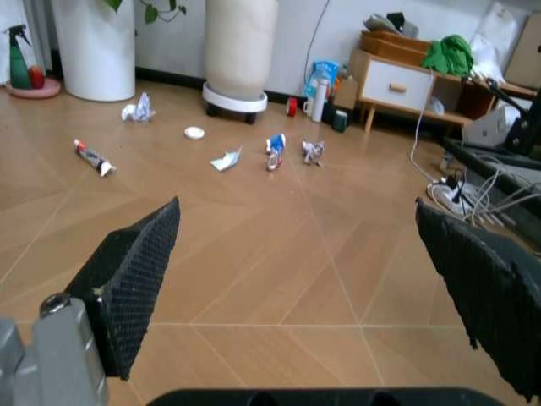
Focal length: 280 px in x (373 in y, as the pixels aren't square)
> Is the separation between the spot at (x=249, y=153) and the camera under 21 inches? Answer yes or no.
no
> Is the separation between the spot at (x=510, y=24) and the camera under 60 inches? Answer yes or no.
no
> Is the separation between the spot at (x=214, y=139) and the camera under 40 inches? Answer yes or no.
no
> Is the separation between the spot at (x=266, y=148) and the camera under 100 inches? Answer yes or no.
yes
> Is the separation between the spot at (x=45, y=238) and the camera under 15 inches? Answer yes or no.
no
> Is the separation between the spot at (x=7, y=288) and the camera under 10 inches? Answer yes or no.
no
